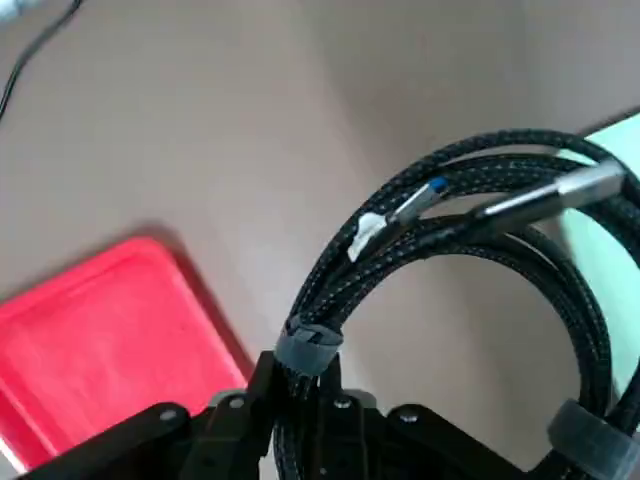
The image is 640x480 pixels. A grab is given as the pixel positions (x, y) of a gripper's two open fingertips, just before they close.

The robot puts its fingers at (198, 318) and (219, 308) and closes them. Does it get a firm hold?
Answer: Yes

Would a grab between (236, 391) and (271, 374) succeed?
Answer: No

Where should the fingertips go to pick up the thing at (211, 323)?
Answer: [[197, 332], [232, 314]]

